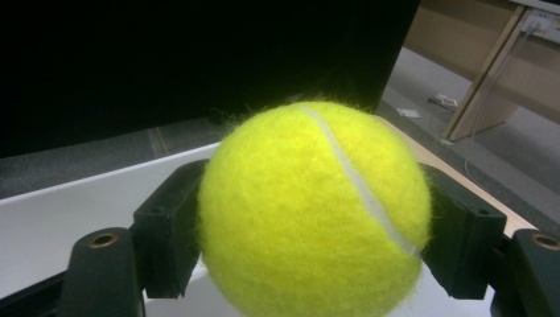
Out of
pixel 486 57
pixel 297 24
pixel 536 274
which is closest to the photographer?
pixel 536 274

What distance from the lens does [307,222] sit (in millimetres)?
63

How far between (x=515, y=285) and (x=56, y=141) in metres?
1.315

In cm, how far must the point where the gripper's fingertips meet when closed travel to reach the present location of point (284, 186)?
4.9

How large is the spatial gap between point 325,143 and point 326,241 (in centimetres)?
2.2

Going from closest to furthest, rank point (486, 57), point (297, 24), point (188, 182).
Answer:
point (188, 182) < point (297, 24) < point (486, 57)

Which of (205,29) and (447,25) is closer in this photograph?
(205,29)

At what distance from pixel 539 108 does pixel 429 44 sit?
589 millimetres

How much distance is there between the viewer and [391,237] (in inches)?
2.66

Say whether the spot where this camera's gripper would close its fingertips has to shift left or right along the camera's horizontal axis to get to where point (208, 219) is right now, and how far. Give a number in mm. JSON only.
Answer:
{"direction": "left", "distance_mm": 27}

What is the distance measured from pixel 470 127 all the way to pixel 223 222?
185.1 cm

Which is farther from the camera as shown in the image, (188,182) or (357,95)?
(357,95)

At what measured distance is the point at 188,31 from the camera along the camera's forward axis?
1.006 metres

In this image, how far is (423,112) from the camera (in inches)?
69.88

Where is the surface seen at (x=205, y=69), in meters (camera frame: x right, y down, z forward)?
(-0.294, -0.353, 1.136)

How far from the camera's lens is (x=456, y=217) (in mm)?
71

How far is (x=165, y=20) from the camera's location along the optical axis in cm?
95.2

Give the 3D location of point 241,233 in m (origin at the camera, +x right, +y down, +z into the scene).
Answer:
(-0.009, 0.017, 0.067)

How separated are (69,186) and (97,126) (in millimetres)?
1075

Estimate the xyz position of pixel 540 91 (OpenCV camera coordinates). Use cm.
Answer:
(111.2, -28.3, 121.5)

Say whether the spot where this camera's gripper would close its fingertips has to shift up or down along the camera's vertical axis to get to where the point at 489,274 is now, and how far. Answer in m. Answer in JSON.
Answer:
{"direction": "down", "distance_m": 0.021}

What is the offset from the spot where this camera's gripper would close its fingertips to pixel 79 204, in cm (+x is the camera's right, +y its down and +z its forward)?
(-13.8, 2.3, 7.2)

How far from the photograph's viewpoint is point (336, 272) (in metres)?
0.064

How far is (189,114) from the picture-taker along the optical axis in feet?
4.088

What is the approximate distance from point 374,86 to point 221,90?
685 millimetres

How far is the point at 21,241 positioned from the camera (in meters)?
0.178

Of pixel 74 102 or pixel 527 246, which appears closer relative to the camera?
pixel 527 246
